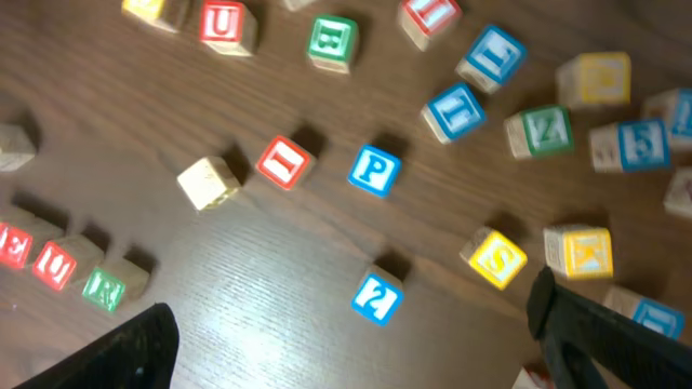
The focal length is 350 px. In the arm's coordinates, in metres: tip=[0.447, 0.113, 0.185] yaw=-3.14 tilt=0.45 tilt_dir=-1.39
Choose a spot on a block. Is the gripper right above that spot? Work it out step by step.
Block: pixel (493, 59)
Spot straight below the gripper: (363, 239)
Offset right in the picture ~ 0.089 m
Offset up in the picture ~ 0.128 m
Picture right, in the arm's axes = (cos(yaw), sin(yaw)) = (cos(-3.14), sin(-3.14)) = (-1.000, -0.002)
Picture up, in the arm's axes = (-sin(yaw), cos(yaw)) = (0.002, -1.000)
Move = offset right * picture right + offset up * picture up = 0.089 * (-1.000, -0.002) + 0.128 * (0.002, -1.000) = (-0.089, -0.128) m
Target = tip + move = (0.447, 0.113) + (-0.089, -0.128) = (0.358, -0.015) m
Length of the move = sqrt((-0.089)**2 + (-0.128)**2) = 0.156 m
Lined up (within 0.02 m)? 0.156 >= 0.02, so no
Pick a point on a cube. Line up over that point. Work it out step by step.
Cube: pixel (452, 113)
Spot straight below the gripper: (363, 239)
Offset right in the picture ~ 0.062 m
Offset up in the picture ~ 0.092 m
Picture right, in the arm's axes = (cos(yaw), sin(yaw)) = (cos(-3.14), sin(-3.14)) = (-1.000, -0.002)
Picture up, in the arm's axes = (-sin(yaw), cos(yaw)) = (0.002, -1.000)
Move = offset right * picture right + offset up * picture up = 0.062 * (-1.000, -0.002) + 0.092 * (0.002, -1.000) = (-0.062, -0.092) m
Target = tip + move = (0.447, 0.113) + (-0.062, -0.092) = (0.385, 0.021) m
Length of the move = sqrt((-0.062)**2 + (-0.092)**2) = 0.111 m
Lined up to begin with (within 0.02 m)? 0.111 >= 0.02, so no
